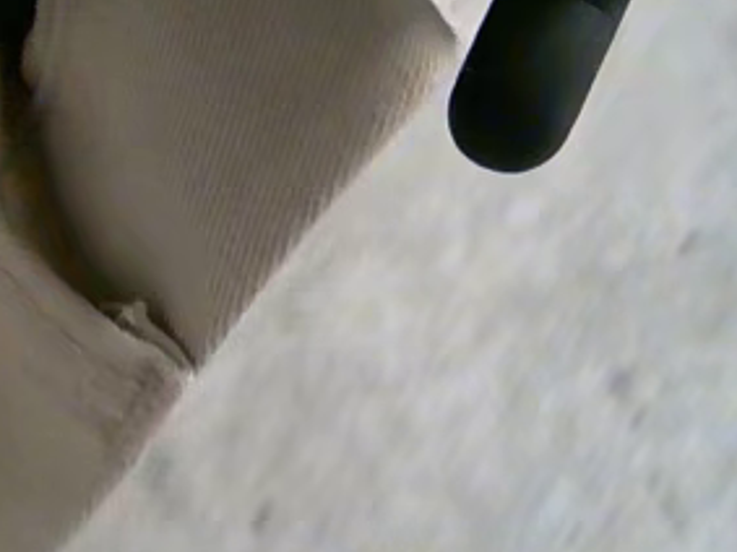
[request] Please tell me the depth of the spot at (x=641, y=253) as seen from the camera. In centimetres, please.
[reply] It's about 77.5 centimetres away.
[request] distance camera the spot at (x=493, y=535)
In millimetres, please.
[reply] 641 millimetres, roughly.
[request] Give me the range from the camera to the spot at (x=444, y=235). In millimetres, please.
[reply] Depth: 691 millimetres.
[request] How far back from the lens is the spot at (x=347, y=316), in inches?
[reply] That's 25.1 inches.
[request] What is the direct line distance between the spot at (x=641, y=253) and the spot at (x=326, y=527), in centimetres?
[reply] Roughly 32.3 centimetres in a straight line.
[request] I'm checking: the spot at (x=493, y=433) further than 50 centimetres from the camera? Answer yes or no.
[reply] Yes.
